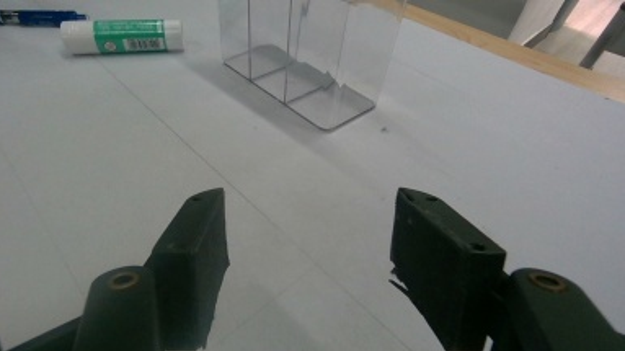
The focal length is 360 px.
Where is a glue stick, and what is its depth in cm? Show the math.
Location: (92, 36)
Edges: (62, 36), (181, 36)
Size in pixels = 181 - 62 = 119 px
Real size ≈ 9.4 cm
Distance from the camera = focal length · real size / size in pixels = 360 · 9.4 / 119 = 28.4 cm
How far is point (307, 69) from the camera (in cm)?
22.5
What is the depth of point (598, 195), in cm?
21.6
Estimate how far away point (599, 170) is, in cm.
23.0
